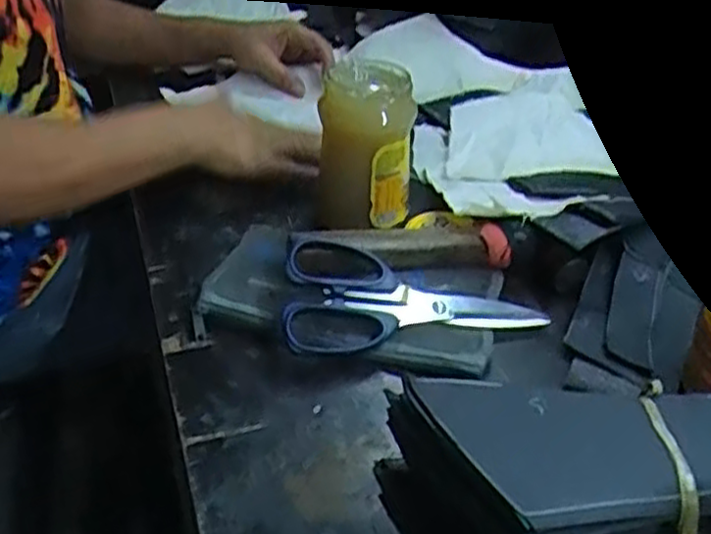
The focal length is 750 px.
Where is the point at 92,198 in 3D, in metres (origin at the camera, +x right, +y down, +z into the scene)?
(-0.200, -0.052, 0.572)

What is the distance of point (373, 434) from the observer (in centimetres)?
44.6

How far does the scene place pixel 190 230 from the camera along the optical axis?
600 millimetres

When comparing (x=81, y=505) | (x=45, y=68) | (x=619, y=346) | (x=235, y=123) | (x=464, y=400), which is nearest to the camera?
(x=464, y=400)

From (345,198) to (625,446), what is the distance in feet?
1.037

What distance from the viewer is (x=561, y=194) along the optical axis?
605 mm

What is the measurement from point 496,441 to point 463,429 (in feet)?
0.050

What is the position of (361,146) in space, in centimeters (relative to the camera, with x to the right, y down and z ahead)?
(0.4, -8.9, 55.6)

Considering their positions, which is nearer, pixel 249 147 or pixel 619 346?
pixel 619 346

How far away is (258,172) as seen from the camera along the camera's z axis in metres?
0.638

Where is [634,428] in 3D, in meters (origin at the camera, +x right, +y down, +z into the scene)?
(0.122, 0.071, 0.329)

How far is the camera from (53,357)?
745 mm

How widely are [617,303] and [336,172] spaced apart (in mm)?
226

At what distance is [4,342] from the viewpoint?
69.3 cm

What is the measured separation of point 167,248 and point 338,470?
0.791 ft

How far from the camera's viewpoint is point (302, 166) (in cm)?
66.3

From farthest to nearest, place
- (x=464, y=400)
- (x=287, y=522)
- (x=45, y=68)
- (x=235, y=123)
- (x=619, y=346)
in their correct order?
1. (x=235, y=123)
2. (x=45, y=68)
3. (x=619, y=346)
4. (x=287, y=522)
5. (x=464, y=400)

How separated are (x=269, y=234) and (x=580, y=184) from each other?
26.2 cm

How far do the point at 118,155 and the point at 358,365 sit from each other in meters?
0.241

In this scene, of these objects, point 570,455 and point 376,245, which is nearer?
point 570,455

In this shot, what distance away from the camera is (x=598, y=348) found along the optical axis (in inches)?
19.93

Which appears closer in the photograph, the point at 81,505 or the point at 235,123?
the point at 235,123

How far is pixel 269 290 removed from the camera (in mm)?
528
